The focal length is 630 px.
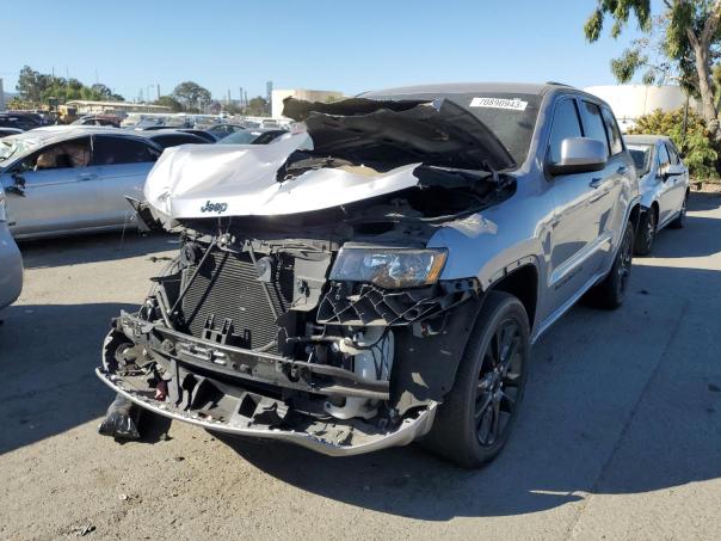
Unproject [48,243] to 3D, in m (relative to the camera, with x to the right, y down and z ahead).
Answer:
(-4.53, -0.40, 9.19)

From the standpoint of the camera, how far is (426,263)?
9.03 feet

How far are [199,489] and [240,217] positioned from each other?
1.36m

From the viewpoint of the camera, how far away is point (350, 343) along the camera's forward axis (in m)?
2.76

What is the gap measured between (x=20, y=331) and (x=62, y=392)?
146 cm

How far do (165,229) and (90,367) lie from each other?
1.49 meters

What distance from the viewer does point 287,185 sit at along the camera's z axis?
10.2 feet

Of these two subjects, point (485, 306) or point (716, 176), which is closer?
point (485, 306)

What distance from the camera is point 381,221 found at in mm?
2938

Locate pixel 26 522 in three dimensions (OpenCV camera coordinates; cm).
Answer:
(-151, 114, 288)

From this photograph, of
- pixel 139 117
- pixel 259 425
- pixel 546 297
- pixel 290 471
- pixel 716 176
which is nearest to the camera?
pixel 259 425

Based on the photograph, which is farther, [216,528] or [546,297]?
[546,297]

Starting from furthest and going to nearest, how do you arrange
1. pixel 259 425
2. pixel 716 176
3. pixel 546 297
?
pixel 716 176 → pixel 546 297 → pixel 259 425

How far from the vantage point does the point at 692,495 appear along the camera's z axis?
3.17 m

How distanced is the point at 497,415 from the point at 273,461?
4.03 ft

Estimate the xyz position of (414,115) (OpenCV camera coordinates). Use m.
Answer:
(0.28, -0.81, 3.28)

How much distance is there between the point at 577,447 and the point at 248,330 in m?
1.99

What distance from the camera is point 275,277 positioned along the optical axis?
9.90 feet

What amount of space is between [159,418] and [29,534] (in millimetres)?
1094

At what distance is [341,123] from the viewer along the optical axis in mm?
3598

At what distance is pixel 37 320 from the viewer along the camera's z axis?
219 inches

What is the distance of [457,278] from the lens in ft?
9.16

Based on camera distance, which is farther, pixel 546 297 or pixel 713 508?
pixel 546 297
